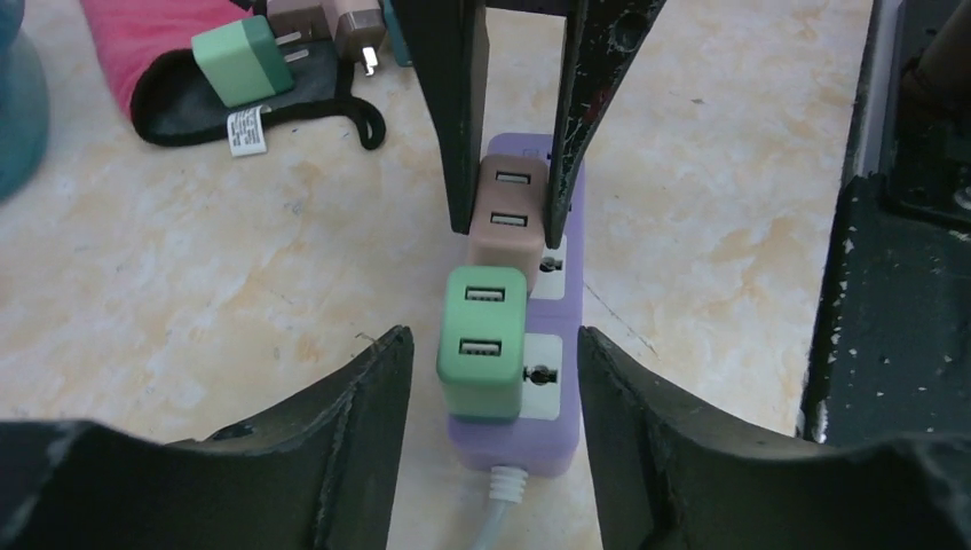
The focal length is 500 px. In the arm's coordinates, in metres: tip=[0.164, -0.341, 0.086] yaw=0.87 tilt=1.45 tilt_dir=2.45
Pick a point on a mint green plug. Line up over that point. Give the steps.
Mint green plug: at (483, 317)
Going straight down, the gripper lands at: (493, 339)
Gap right in the image ≈ -0.003 m
Gap up in the image ≈ 0.005 m
Image right, in the arm's axes = (cos(yaw), sin(yaw)) = (cos(0.87), sin(0.87)) = (0.645, 0.764)
Image up, in the arm's axes = (-sin(yaw), cos(yaw)) = (-0.764, 0.645)
Move = gap right × image right + gap up × image up = -0.003 × (0.645, 0.764) + 0.005 × (-0.764, 0.645) = (-0.006, 0.001) m
Goal = tip + move = (0.164, -0.341) + (-0.006, 0.001) = (0.158, -0.340) m
Length of the move = √((-0.006)² + 0.001²) = 0.006 m
Already lined up (within 0.02 m)? 0.006 < 0.02, so yes
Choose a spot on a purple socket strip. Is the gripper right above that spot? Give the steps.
Purple socket strip: at (530, 444)
Going straight down, the gripper lands at: (493, 339)
Gap right in the image ≈ 0.009 m
Gap up in the image ≈ -0.020 m
Image right, in the arm's axes = (cos(yaw), sin(yaw)) = (cos(0.87), sin(0.87)) = (0.645, 0.764)
Image up, in the arm's axes = (-sin(yaw), cos(yaw)) = (-0.764, 0.645)
Move = gap right × image right + gap up × image up = 0.009 × (0.645, 0.764) + (-0.020) × (-0.764, 0.645) = (0.021, -0.006) m
Goal = tip + move = (0.164, -0.341) + (0.021, -0.006) = (0.185, -0.347) m
Length of the move = √(0.021² + (-0.006)²) = 0.022 m
Lined up (within 0.02 m)? 0.022 ≥ 0.02, so no
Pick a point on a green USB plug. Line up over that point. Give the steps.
Green USB plug: at (241, 60)
Going straight down, the gripper lands at: (493, 339)
Gap right in the image ≈ -0.153 m
Gap up in the image ≈ 0.201 m
Image right, in the arm's axes = (cos(yaw), sin(yaw)) = (cos(0.87), sin(0.87)) = (0.645, 0.764)
Image up, in the arm's axes = (-sin(yaw), cos(yaw)) = (-0.764, 0.645)
Move = gap right × image right + gap up × image up = -0.153 × (0.645, 0.764) + 0.201 × (-0.764, 0.645) = (-0.252, 0.013) m
Goal = tip + move = (0.164, -0.341) + (-0.252, 0.013) = (-0.088, -0.328) m
Length of the move = √((-0.252)² + 0.013²) = 0.252 m
Already lined up (within 0.02 m)? 0.252 ≥ 0.02, so no
